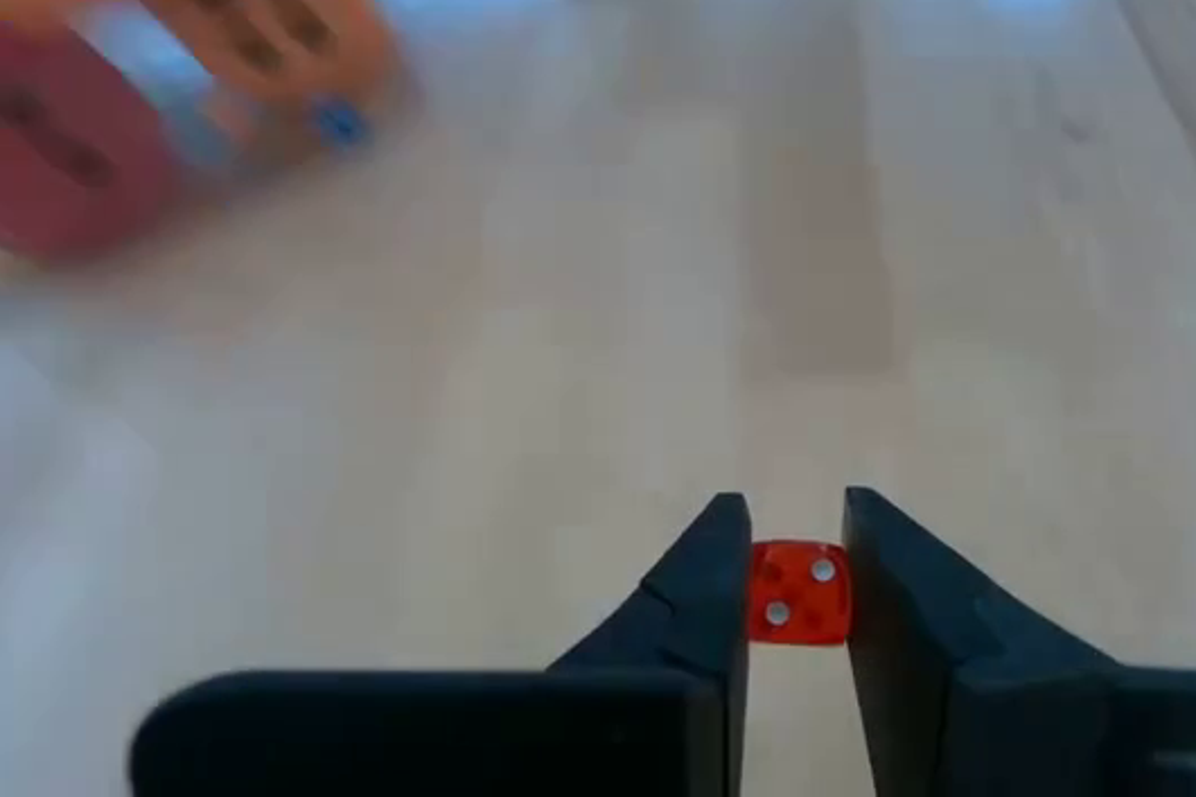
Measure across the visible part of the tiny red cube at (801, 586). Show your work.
True span ≈ 1.3 cm
Opposite edges: (801, 540), (801, 644)
Apparent span = 644 − 540 = 104 px
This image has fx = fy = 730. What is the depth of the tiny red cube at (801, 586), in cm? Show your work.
Distance = focal length × true span ÷ apparent span = 730 × 1.3 ÷ 104 = 9.1 cm
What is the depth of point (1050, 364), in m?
0.228
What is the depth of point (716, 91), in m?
0.321
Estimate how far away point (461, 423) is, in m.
0.241
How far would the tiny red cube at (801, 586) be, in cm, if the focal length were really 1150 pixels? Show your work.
Distance = focal length × true span ÷ apparent span = 1150 × 1.3 ÷ 104 = 14.4 cm
